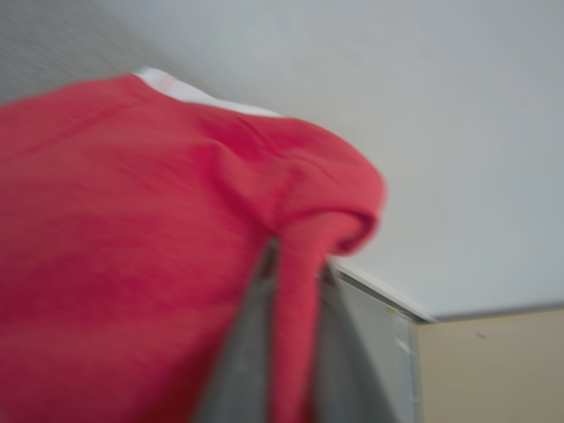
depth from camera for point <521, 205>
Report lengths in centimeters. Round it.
43
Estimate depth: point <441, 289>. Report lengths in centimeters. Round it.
67
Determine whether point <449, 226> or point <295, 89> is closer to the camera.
point <295, 89>
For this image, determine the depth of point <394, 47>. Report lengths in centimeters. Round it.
30
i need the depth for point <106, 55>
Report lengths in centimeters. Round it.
18
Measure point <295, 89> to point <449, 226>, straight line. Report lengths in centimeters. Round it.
36
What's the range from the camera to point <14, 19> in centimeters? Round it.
15
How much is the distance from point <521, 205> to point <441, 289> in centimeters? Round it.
32
